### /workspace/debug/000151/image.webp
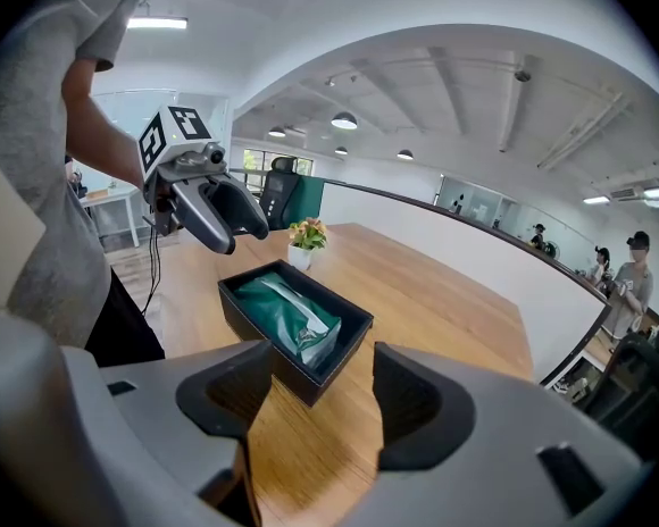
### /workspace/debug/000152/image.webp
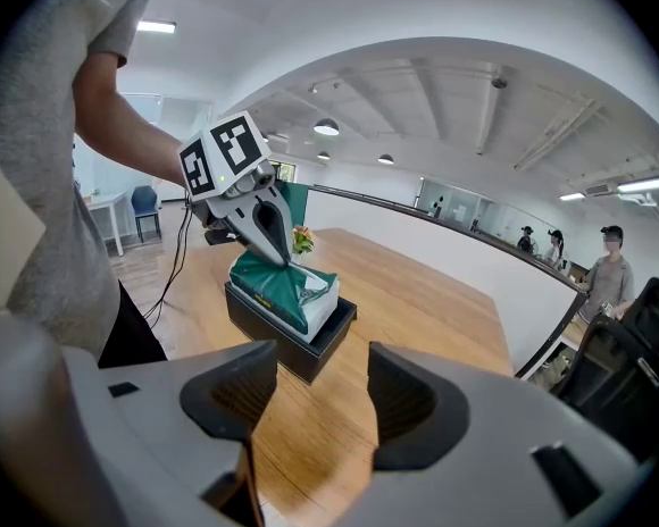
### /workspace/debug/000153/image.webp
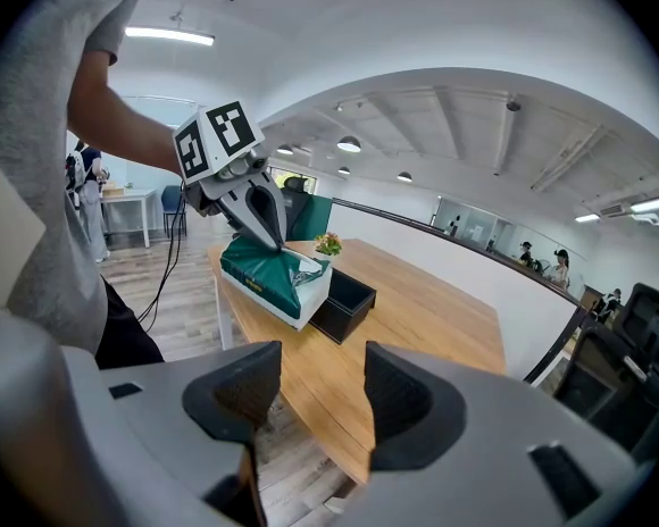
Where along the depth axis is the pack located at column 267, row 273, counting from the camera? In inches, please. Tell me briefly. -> 8.2 inches, roughly.
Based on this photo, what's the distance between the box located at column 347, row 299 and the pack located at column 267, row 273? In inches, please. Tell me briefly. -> 11.3 inches
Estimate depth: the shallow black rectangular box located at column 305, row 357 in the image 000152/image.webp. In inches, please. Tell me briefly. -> 8.5 inches from the camera.
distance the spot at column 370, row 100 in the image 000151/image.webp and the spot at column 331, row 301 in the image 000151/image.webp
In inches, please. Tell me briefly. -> It comes to 216.1 inches.
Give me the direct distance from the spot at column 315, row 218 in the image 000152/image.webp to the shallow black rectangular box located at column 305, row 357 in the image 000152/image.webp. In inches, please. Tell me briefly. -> Estimated: 48.0 inches.
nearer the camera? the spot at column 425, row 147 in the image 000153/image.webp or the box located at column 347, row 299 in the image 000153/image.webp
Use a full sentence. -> The box located at column 347, row 299 in the image 000153/image.webp is nearer the lens.
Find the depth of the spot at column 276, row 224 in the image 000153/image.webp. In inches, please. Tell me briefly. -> It's 9.2 inches away.
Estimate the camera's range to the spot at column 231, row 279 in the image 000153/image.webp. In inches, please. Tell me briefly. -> It's roughly 8.7 inches from the lens.
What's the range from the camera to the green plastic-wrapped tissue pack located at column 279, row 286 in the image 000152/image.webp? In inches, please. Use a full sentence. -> The camera is 8.6 inches from the green plastic-wrapped tissue pack located at column 279, row 286 in the image 000152/image.webp.
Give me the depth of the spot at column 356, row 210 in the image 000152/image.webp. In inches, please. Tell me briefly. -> It's 43.0 inches away.
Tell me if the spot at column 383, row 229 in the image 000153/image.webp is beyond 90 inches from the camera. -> No.
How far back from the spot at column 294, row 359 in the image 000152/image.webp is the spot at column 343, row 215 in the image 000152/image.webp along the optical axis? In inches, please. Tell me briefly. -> It's 36.4 inches deeper.
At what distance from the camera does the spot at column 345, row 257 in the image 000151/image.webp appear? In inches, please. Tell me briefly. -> That's 24.7 inches.
